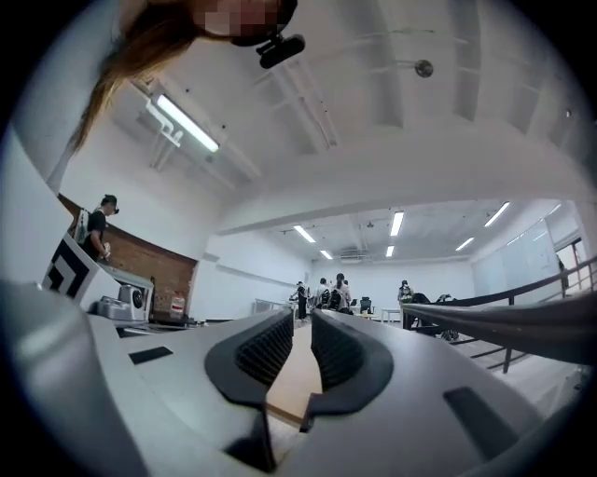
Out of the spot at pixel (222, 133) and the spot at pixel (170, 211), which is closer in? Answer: The spot at pixel (222, 133)
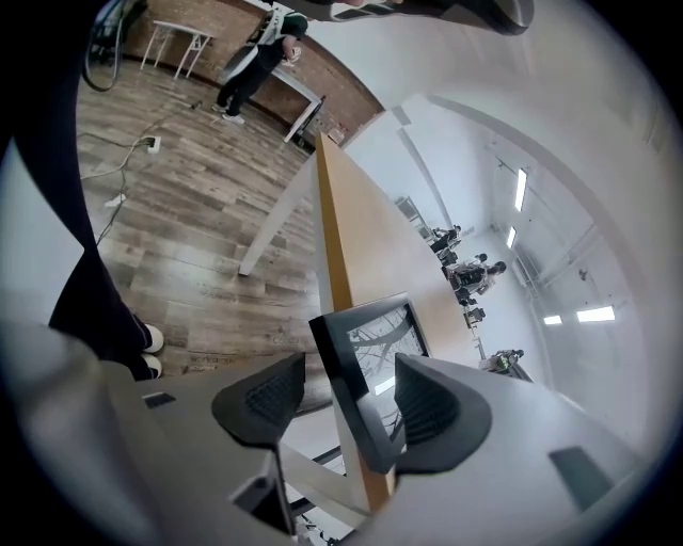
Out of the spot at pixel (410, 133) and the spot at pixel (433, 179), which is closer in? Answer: The spot at pixel (410, 133)
